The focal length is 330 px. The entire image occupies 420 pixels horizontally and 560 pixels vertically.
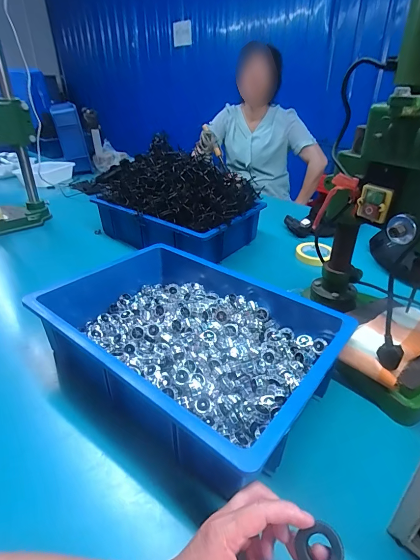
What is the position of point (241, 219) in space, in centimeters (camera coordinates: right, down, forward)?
(8.5, -16.2, 89.0)

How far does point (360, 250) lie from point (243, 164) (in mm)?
902

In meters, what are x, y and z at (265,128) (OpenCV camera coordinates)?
(0.276, -0.750, 1.643)

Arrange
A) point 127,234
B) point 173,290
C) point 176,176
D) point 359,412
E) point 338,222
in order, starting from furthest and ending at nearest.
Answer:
point 127,234
point 176,176
point 173,290
point 338,222
point 359,412

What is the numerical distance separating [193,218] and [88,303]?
1.091ft

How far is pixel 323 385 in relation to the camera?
0.511m

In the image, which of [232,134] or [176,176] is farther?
[232,134]

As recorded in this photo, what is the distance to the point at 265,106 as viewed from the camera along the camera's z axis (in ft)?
5.980

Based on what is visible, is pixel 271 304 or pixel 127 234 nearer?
pixel 271 304

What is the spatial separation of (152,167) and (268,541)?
89.8 centimetres

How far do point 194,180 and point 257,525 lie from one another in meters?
0.791

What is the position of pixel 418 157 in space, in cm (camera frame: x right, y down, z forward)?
(27.1, -15.8, 42.9)

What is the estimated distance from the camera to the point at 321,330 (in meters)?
0.551

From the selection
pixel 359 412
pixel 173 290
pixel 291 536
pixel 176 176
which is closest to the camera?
pixel 291 536

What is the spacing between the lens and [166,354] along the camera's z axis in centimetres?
49.1

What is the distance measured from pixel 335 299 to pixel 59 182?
166.7 cm

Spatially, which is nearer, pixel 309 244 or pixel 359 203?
pixel 359 203

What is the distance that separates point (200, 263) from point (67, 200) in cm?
114.3

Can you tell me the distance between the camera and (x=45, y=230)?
1.248m

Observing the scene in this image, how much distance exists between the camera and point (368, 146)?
50.3 centimetres

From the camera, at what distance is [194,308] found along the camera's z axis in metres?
0.587

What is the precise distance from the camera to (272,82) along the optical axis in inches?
65.53

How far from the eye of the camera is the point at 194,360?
1.609 ft
